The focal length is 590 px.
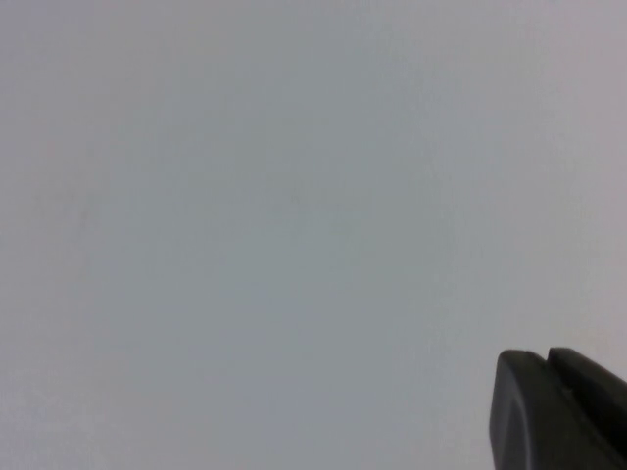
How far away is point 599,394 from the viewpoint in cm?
9.3
